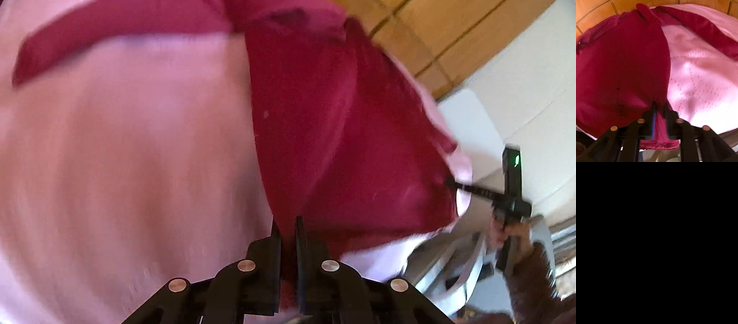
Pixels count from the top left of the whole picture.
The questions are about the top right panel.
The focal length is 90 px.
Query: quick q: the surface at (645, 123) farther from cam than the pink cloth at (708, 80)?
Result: Nope
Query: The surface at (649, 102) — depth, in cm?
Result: 13.8 centimeters
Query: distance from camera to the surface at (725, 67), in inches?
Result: 6.4 inches
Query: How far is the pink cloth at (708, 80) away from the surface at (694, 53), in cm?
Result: 7.2 centimeters
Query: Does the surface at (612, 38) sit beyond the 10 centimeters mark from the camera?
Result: Yep
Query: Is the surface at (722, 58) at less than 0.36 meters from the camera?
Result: Yep
